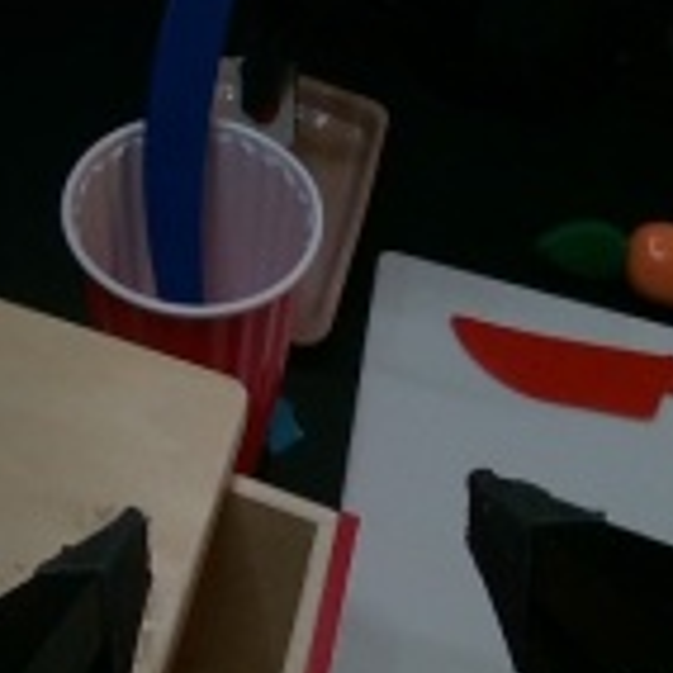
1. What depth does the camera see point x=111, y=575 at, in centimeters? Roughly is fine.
It's about 12 cm away.
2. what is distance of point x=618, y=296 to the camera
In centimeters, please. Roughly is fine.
Roughly 44 cm from the viewpoint.
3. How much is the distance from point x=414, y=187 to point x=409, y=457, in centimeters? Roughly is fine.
About 18 cm apart.
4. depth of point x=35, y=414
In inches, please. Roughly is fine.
Around 8 in.
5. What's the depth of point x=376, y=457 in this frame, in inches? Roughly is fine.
Estimated at 14 in.
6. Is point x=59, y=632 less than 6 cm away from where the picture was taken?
no
